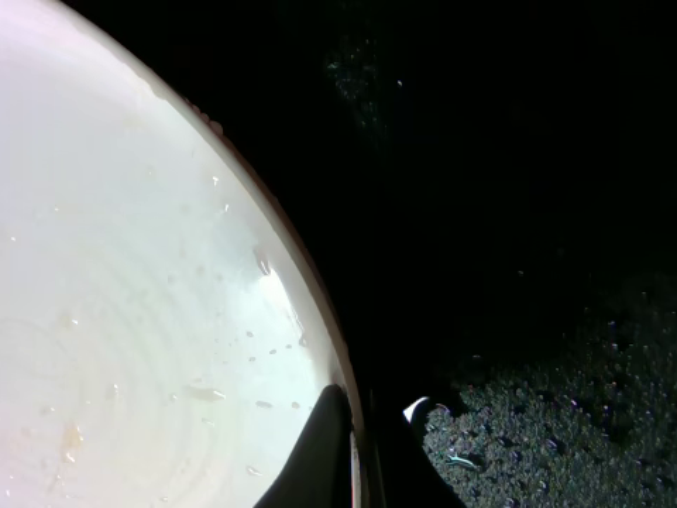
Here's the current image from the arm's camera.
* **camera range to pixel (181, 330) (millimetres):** 113
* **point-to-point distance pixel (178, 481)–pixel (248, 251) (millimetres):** 76
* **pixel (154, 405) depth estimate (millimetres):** 124
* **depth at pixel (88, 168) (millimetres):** 106
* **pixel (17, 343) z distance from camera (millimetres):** 132
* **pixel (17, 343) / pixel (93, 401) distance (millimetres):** 28
